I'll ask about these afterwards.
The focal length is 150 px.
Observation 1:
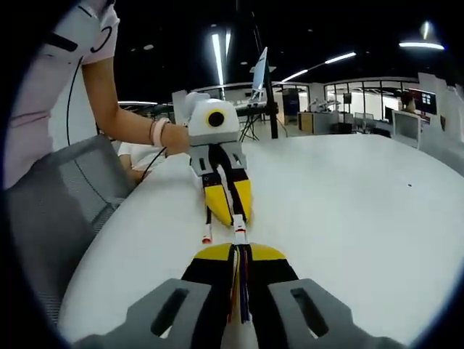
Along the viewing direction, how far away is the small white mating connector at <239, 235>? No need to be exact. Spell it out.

Fourteen centimetres.

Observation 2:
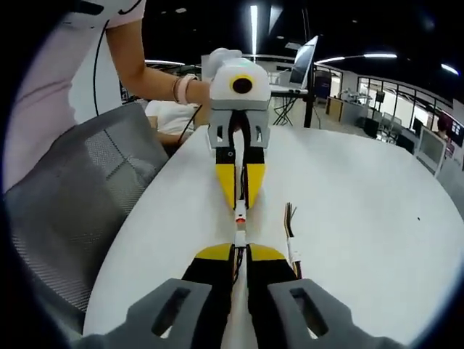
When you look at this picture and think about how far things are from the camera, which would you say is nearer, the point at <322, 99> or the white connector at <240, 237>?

The white connector at <240, 237>.

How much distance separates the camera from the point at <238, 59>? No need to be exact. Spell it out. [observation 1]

Three hundred sixty-seven centimetres.

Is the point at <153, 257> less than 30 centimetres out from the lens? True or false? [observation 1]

True.

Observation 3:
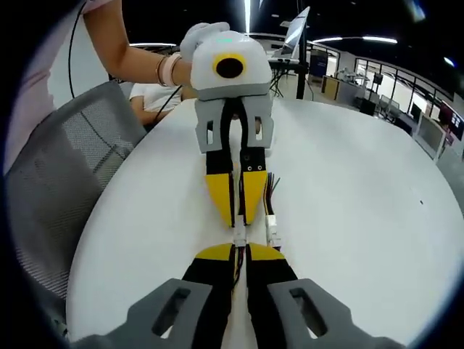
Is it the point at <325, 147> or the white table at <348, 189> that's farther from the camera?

The point at <325, 147>.

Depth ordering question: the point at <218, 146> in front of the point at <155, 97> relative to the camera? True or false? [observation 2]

True.

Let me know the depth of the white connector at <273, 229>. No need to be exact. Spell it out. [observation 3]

Fourteen centimetres.

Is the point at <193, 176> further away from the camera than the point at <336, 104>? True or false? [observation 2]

False.

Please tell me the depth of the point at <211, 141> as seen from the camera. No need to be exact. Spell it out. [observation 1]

Twenty-two centimetres.

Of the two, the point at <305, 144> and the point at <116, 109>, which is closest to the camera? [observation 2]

The point at <116, 109>.

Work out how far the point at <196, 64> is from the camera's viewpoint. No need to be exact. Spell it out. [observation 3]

Ten centimetres.

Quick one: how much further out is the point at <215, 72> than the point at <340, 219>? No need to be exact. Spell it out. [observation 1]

Four hundred twenty-two centimetres.

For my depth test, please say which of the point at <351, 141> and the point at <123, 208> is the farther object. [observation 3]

The point at <351, 141>.

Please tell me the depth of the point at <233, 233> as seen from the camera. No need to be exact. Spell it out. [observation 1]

Seventeen centimetres.

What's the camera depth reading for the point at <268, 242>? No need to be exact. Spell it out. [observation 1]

Fifteen centimetres.

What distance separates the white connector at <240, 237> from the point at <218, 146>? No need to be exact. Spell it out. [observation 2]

Ten centimetres.

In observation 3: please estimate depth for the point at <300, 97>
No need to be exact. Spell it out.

Sixty-three centimetres.

